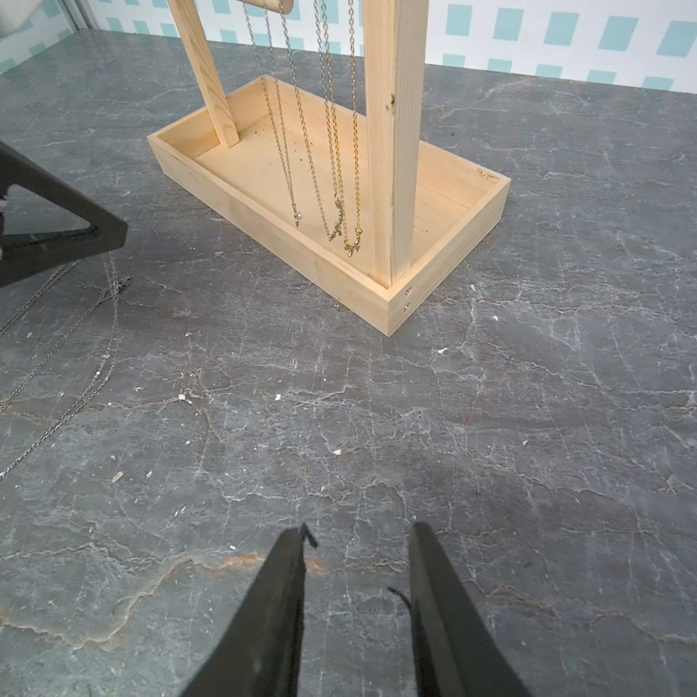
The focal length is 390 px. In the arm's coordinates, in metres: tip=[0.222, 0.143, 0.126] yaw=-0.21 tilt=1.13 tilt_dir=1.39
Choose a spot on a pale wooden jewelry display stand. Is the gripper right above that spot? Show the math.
Pale wooden jewelry display stand: pixel (431, 199)
Spot straight below the gripper: (373, 613)
Gap right in the picture ≈ 0.061 m
Gap up in the picture ≈ 0.294 m
Picture right, in the arm's axes = (cos(yaw), sin(yaw)) = (cos(-0.21), sin(-0.21)) = (0.978, -0.208)
Picture up, in the arm's axes = (-sin(yaw), cos(yaw)) = (0.208, 0.978)
Move = gap right × picture right + gap up × picture up = 0.061 × (0.978, -0.208) + 0.294 × (0.208, 0.978) = (0.121, 0.275) m
Target = tip + move = (0.222, 0.143) + (0.121, 0.275) = (0.343, 0.418) m
Length of the move = √(0.121² + 0.275²) = 0.300 m
Lined up (within 0.02 m)? 0.300 ≥ 0.02, so no
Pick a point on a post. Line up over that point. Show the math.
Post: pixel (401, 165)
Spot straight below the gripper: (373, 613)
Gap right in the picture ≈ 0.023 m
Gap up in the picture ≈ 0.172 m
Picture right, in the arm's axes = (cos(yaw), sin(yaw)) = (cos(-0.21), sin(-0.21)) = (0.978, -0.208)
Picture up, in the arm's axes = (-sin(yaw), cos(yaw)) = (0.208, 0.978)
Move = gap right × picture right + gap up × picture up = 0.023 × (0.978, -0.208) + 0.172 × (0.208, 0.978) = (0.058, 0.163) m
Target = tip + move = (0.222, 0.143) + (0.058, 0.163) = (0.280, 0.306) m
Length of the move = √(0.058² + 0.163²) = 0.173 m
Lined up before moving (within 0.02 m)? 0.173 ≥ 0.02, so no
